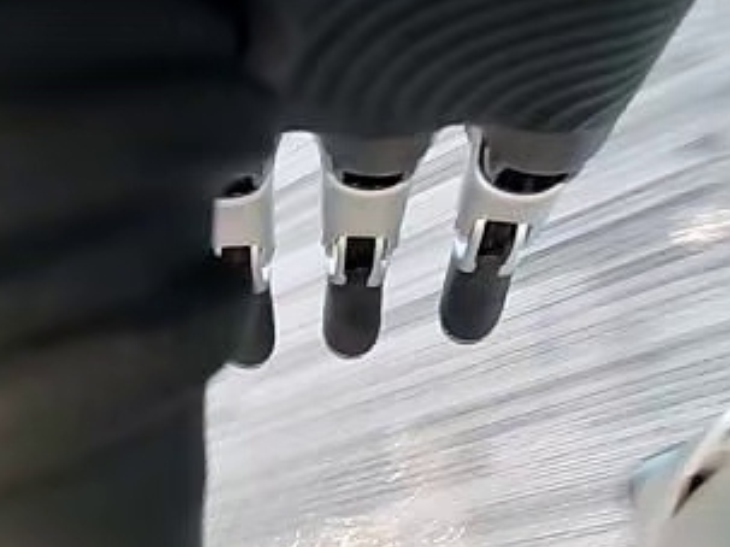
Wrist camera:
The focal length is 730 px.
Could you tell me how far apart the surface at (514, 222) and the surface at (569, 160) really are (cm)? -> 2.8 cm
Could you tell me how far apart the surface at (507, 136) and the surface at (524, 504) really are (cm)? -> 47.8 cm
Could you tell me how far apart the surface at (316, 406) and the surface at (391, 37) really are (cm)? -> 58.0 cm
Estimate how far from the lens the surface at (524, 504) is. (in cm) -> 54.7 cm
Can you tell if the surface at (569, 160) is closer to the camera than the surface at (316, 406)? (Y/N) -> Y
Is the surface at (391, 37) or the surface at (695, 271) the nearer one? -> The surface at (391, 37)
